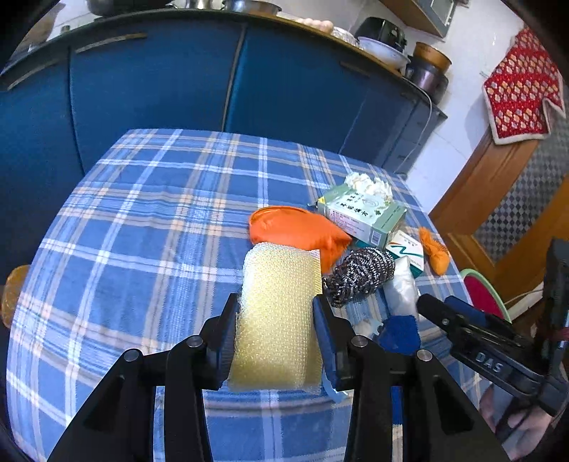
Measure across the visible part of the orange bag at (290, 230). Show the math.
Actual span: about 8.9 cm
Opposite edges: (251, 214), (342, 253)
Apparent span = sqrt((342 - 251)^2 + (253 - 214)^2) = 99 px
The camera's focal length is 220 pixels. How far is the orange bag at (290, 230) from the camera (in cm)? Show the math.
Depth = focal length * actual span / apparent span = 220 * 8.9 / 99 = 19.8 cm
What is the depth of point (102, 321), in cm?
11.8
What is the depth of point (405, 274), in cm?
19.3
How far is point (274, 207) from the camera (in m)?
0.21
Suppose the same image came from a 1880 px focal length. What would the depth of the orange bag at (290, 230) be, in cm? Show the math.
Depth = focal length * actual span / apparent span = 1880 * 8.9 / 99 = 169.0 cm
